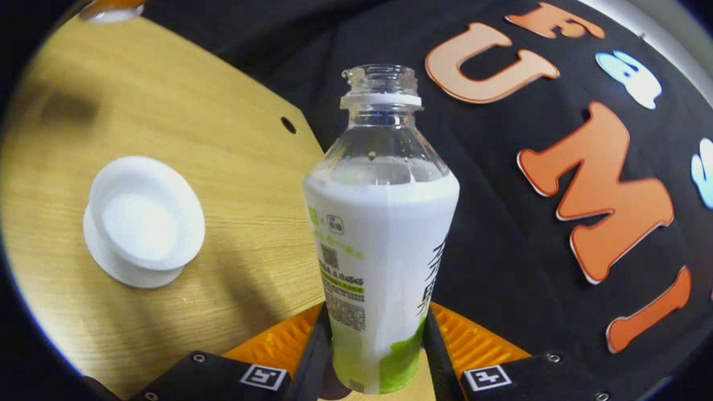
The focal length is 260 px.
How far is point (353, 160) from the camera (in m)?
0.09
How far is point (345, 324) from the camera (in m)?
0.10
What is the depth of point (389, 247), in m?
0.08
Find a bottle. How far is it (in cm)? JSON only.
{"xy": [382, 185], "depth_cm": 8.1}
